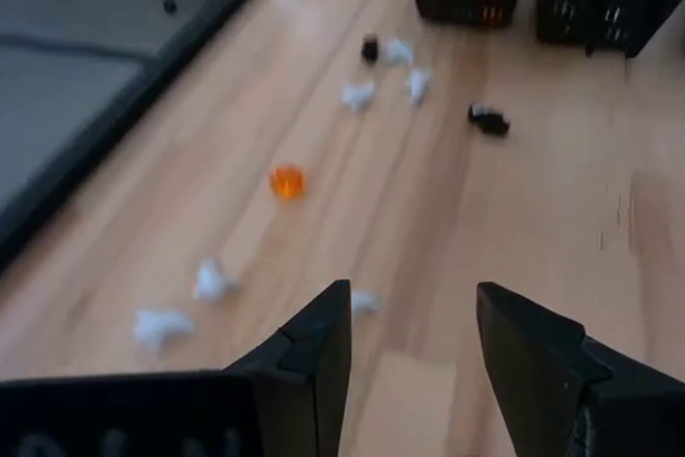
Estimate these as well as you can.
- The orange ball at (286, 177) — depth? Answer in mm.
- 285 millimetres
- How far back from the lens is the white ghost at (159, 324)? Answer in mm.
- 231 millimetres
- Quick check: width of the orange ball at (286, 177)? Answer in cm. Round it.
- 2 centimetres
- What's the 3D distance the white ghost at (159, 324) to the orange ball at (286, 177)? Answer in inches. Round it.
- 5 inches
